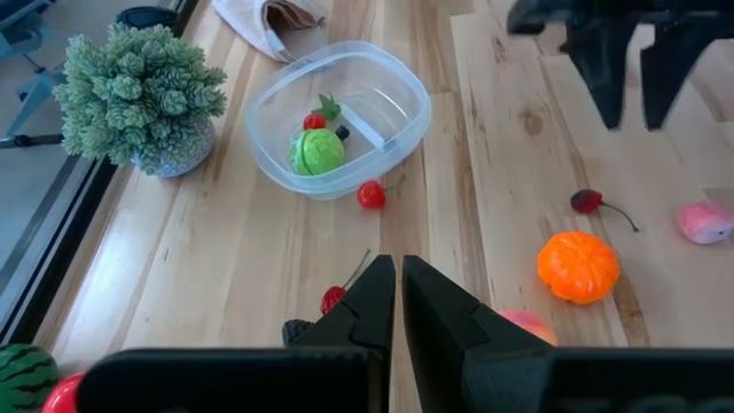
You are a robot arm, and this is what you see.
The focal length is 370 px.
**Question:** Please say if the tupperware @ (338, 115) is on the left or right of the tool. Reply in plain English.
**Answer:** To bring the tool in line with the tupperware @ (338, 115), nudge it left.

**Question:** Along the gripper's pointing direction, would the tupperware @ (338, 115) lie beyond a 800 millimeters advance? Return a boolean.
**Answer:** false

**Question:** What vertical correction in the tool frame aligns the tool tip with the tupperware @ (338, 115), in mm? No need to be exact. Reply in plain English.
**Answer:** Aligning the fingers with the tupperware @ (338, 115), as seen in the wrist camera, takes a vertical move of 12 millimeters up.

